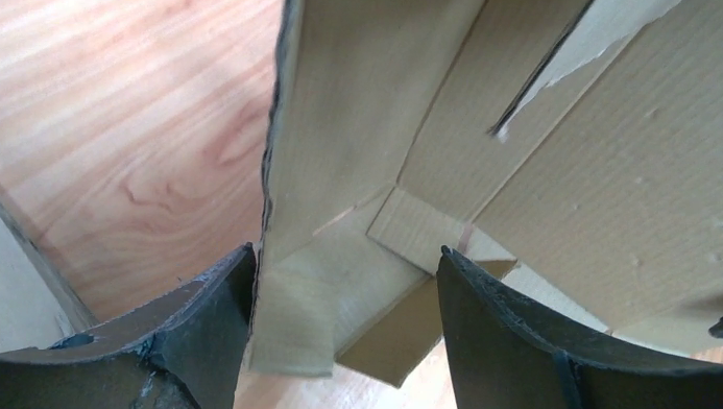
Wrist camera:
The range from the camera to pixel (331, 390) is 0.205 meters.
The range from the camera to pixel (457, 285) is 0.122 meters.
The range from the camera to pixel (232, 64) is 0.245 meters.
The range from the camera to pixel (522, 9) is 0.162 meters.
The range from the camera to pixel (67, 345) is 0.070 meters.
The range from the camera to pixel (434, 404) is 0.222 meters.
